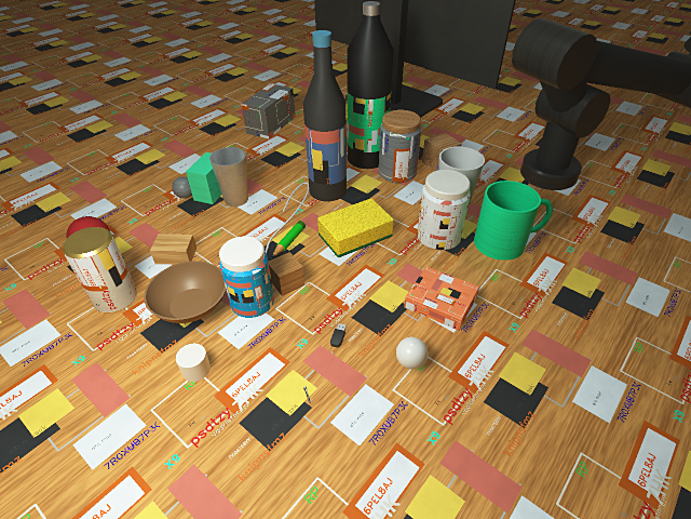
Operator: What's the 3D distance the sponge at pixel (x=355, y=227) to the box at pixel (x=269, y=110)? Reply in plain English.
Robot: A straight line from the sponge at pixel (x=355, y=227) to the box at pixel (x=269, y=110) would be 43.7 centimeters long.
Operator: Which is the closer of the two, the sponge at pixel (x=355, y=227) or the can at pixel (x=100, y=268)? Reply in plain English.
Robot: Looking at the sponge at pixel (x=355, y=227) and the can at pixel (x=100, y=268), what sits nearer the lens is the can.
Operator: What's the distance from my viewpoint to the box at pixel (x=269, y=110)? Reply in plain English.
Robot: The box at pixel (x=269, y=110) lies at roughly 107.4 centimeters from the camera.
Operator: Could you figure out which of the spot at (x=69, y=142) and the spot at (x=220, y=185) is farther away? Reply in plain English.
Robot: In terms of distance to the camera, between the spot at (x=69, y=142) and the spot at (x=220, y=185) the larger belongs to the spot at (x=69, y=142).
